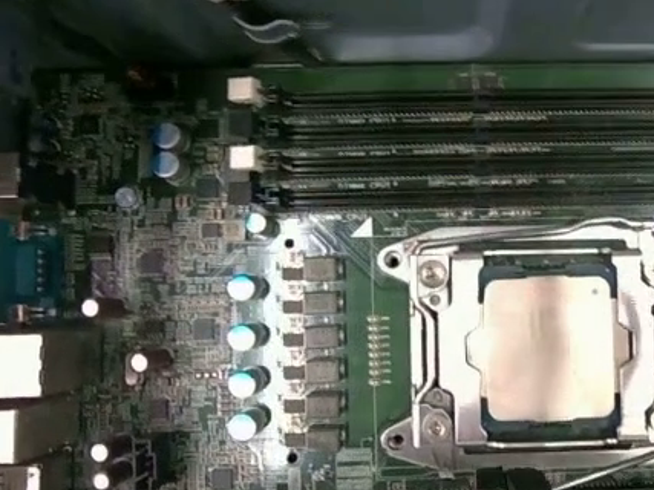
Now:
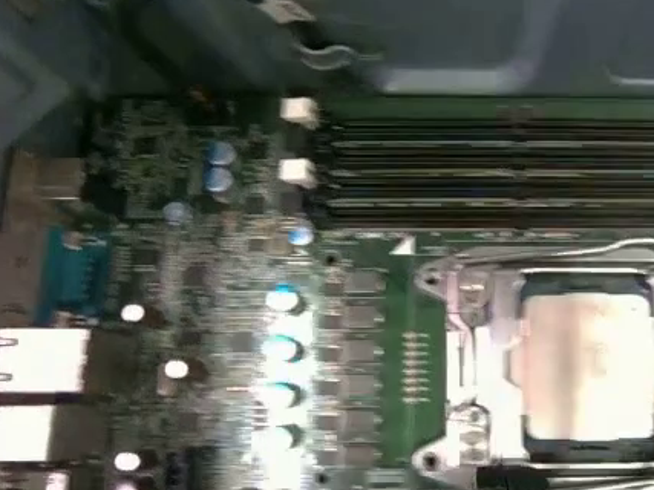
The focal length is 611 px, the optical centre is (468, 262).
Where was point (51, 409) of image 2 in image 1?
[15, 413]
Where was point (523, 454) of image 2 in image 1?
[484, 433]
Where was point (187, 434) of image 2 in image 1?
[158, 420]
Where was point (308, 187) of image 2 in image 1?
[259, 172]
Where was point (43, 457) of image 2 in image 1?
[11, 459]
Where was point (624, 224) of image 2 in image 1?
[589, 200]
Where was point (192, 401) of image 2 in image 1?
[159, 389]
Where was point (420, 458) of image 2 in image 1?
[385, 438]
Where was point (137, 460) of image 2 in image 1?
[107, 451]
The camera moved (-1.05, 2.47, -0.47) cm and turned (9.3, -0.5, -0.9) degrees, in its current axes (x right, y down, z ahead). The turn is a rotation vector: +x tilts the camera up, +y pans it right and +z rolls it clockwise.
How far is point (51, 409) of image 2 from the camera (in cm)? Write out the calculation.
In image 1: (15, 413)
Lens distortion: too large to triangulate
Estimated depth ≈ 15.5 cm
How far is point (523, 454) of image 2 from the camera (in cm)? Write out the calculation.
In image 1: (484, 433)
Lens distortion: small
Without the rotation = (484, 433) rotated by (-9.3, 0.5, 0.9) degrees = (487, 546)
Parallax in y = 546 - 454 = 92 px
Pixels from centre = 546 - 262 = 284 px
Depth = (focal length * move down - pixels from centre * move ahead) / parallax = (611 * 2.47 - 284 * (-0.47)) / 92 = (1509.17 - (-133.48)) / 92 = 1642.65 / 92 = 17.9 cm
